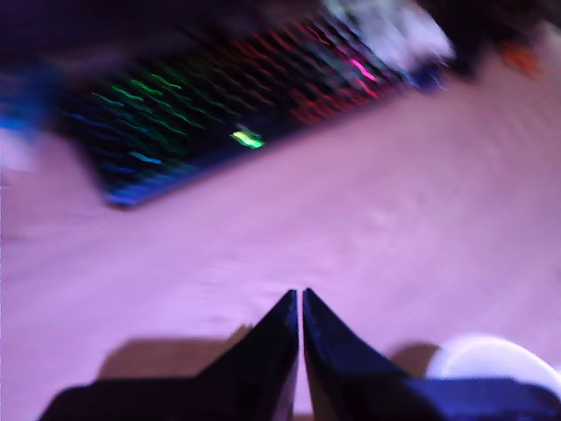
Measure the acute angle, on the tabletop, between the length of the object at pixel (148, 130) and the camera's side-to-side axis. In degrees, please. 36 degrees.
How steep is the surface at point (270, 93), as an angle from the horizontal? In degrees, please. 8 degrees.
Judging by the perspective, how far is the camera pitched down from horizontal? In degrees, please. 52 degrees.
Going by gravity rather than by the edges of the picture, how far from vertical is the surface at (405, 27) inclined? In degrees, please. 81 degrees.
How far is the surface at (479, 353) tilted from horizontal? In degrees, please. 61 degrees.
